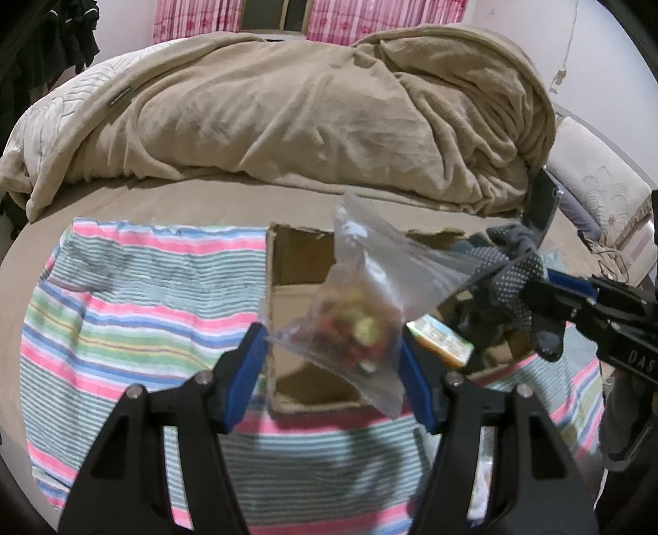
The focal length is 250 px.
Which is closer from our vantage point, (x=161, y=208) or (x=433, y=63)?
(x=161, y=208)

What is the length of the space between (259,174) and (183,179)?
0.429ft

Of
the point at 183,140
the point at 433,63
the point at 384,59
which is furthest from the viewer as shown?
the point at 384,59

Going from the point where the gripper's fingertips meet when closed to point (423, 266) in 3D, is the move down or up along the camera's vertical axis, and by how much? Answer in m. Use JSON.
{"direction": "up", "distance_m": 0.035}

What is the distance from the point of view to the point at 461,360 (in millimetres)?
153

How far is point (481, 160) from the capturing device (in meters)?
0.403

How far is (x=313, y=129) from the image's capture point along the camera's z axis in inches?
12.78

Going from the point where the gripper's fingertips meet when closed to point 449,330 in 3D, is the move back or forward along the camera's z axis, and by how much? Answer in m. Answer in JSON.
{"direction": "forward", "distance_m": 0.035}

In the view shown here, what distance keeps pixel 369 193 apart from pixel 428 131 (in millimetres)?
156

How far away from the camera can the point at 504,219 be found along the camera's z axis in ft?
1.633

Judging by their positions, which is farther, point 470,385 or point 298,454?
point 298,454

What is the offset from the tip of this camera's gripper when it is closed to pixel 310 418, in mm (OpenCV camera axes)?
(-11, 73, 26)

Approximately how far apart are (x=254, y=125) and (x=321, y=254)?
0.768ft

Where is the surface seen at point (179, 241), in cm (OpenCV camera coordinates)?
(-15.2, -2.5, 22.7)

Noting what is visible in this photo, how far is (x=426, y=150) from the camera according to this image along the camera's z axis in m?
0.363

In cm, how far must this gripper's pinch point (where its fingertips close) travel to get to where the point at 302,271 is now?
9.0

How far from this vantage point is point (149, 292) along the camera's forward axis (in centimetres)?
20.3

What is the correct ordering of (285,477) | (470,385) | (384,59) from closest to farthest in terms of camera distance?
(470,385) → (285,477) → (384,59)

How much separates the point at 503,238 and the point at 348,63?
0.543 metres

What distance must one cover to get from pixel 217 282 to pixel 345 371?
172mm

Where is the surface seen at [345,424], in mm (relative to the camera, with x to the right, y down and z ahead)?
(13, 114, 156)

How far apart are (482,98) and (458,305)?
0.417m

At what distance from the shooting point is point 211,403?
0.206 ft

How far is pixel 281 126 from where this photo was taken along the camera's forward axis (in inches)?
12.20

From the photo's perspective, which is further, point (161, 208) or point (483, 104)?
point (483, 104)

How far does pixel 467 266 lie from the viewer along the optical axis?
9.8 cm

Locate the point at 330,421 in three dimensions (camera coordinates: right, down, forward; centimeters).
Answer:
(0.2, 11.1, 15.6)
